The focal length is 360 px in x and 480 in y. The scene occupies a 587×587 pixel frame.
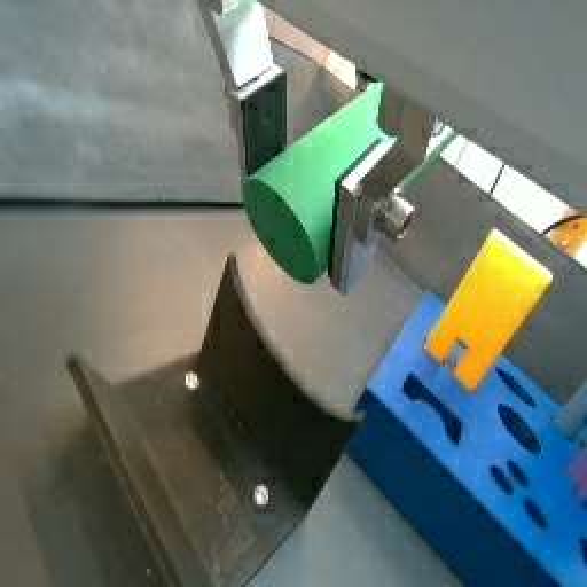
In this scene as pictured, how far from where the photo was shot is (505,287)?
0.994 ft

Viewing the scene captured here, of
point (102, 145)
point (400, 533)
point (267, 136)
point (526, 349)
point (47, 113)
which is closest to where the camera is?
point (267, 136)

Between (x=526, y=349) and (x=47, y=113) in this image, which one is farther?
(x=526, y=349)

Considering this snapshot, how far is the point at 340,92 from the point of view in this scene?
0.670m

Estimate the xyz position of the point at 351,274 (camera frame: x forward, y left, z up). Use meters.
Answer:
(0.129, -0.023, 0.005)

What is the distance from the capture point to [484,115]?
63mm

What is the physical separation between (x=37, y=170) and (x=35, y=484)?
0.722 feet

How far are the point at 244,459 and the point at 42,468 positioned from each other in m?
0.112

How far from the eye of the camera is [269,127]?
0.451 feet

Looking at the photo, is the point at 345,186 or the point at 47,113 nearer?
the point at 345,186

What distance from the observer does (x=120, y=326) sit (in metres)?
0.268

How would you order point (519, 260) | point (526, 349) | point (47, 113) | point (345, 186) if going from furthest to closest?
1. point (526, 349)
2. point (47, 113)
3. point (519, 260)
4. point (345, 186)

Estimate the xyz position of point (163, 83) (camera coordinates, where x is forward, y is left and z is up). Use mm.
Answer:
(414, 143, 183)

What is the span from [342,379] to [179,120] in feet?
0.966

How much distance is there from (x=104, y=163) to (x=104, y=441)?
0.253m

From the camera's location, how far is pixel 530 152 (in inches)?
2.41

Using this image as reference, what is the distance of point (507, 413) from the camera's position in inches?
13.72

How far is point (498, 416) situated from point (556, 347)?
9.62 inches

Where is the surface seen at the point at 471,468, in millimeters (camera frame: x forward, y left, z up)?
(257, -133, -96)

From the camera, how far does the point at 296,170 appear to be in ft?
0.431

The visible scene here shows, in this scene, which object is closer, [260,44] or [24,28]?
[260,44]

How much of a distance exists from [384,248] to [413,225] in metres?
0.056

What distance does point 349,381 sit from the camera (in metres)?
0.350
